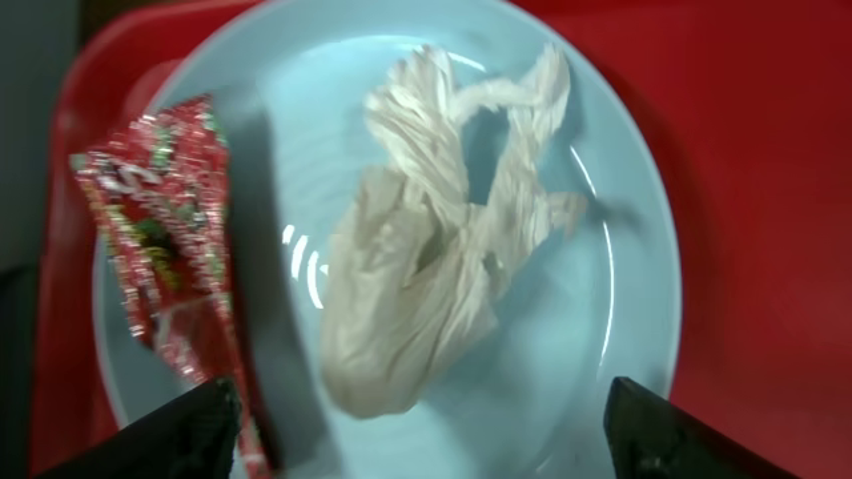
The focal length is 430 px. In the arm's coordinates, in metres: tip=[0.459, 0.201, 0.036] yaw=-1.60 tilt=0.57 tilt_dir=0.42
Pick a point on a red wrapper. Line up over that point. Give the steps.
Red wrapper: at (152, 174)
Going straight down, the gripper lands at: (446, 371)
Error right in the image ~ -0.102 m
Error up in the image ~ 0.059 m
Image right, in the arm's axes = (cos(yaw), sin(yaw)) = (cos(-1.60), sin(-1.60)) = (-0.029, -1.000)
Image up, in the arm's axes = (-sin(yaw), cos(yaw)) = (1.000, -0.029)
Move = error right * image right + error up * image up = -0.102 * (-0.029, -1.000) + 0.059 * (1.000, -0.029) = (0.062, 0.100) m
Goal = tip + move = (0.459, 0.201) + (0.062, 0.100) = (0.521, 0.301) m
Distance to move = sqrt(0.062**2 + 0.100**2) = 0.118 m
Already lined up (within 0.02 m)? 0.118 >= 0.02, so no
